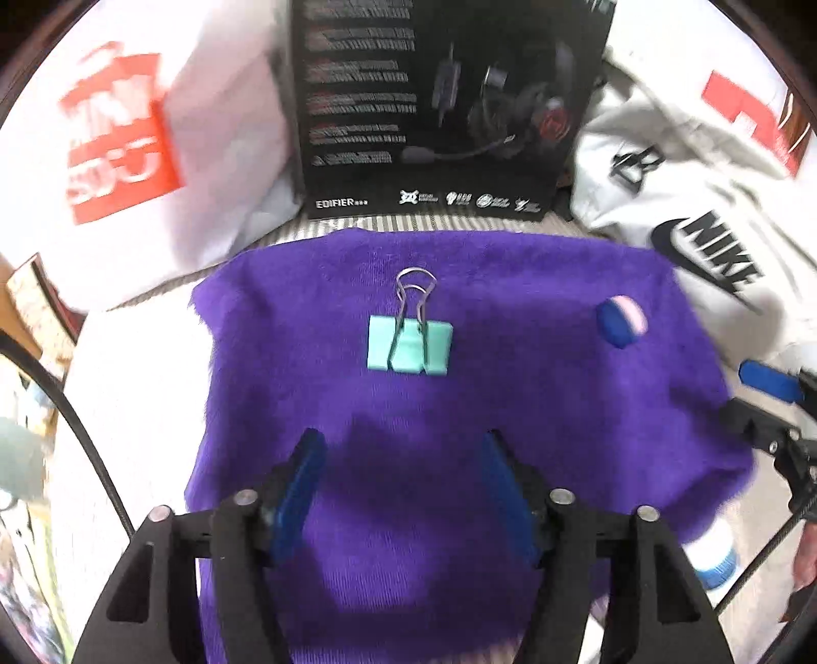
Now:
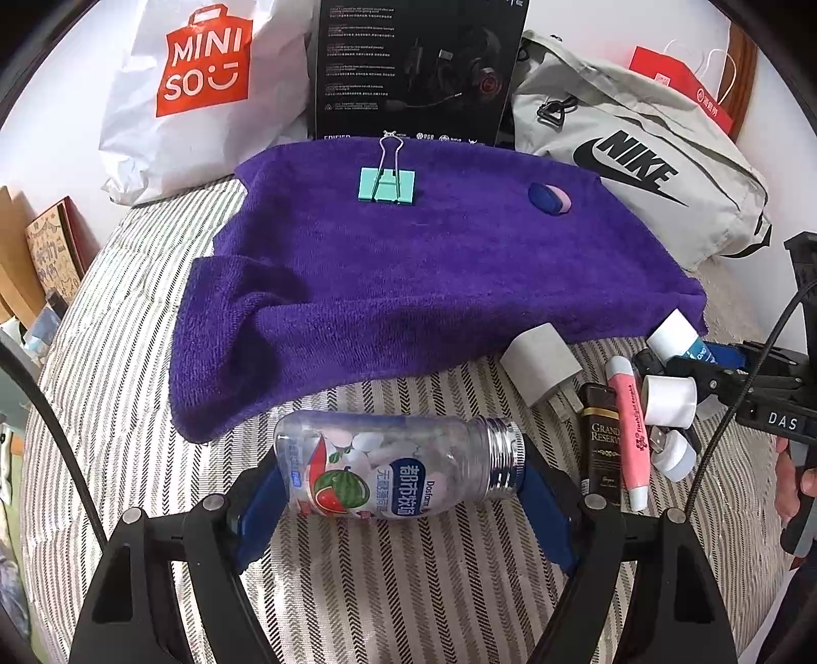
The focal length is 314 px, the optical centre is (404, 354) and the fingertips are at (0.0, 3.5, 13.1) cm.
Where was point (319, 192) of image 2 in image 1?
[311, 349]
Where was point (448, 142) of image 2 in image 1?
[493, 221]
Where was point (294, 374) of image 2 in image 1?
out of view
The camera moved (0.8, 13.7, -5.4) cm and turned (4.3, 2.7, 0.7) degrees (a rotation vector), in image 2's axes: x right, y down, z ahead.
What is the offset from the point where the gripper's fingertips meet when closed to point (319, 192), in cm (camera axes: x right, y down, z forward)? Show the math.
In image 1: (311, 349)
Lens distortion: too large to triangulate
Depth by eye: about 21.4 cm
Right of the camera: about -6.6 cm
Down from the camera: about -12.6 cm
Offset = (right, down, depth) - fingertips = (-6.6, -12.6, 21.4) - (0.0, 3.5, 13.1) = (-6.6, -16.1, 8.3) cm
Would closing now pinch that exact spot? no
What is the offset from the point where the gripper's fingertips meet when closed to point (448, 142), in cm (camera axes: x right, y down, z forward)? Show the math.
In image 1: (493, 221)
Lens distortion: too large to triangulate
Depth by eye: about 24.2 cm
Right of the camera: about 4.1 cm
Down from the camera: about -19.7 cm
Offset = (right, down, depth) - fingertips = (4.1, -19.7, 24.2) - (0.0, 3.5, 13.1) = (4.1, -23.2, 11.1) cm
Would closing now pinch that exact spot? no
